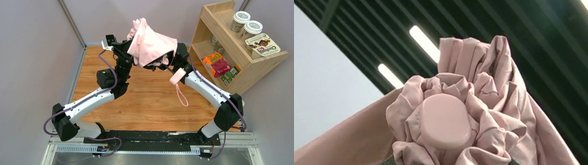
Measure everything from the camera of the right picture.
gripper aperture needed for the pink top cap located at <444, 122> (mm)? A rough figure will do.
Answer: Around 17 millimetres, I'd say.
